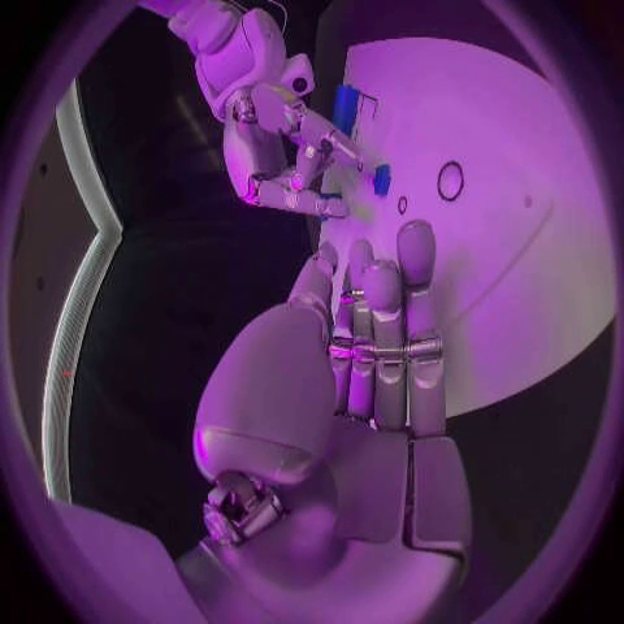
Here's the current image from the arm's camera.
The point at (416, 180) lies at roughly 11 cm from the camera.
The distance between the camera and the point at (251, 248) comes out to 94 cm.
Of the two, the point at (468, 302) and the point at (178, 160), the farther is the point at (178, 160).
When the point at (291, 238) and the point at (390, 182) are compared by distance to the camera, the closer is the point at (390, 182).
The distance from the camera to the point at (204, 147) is 81 cm.
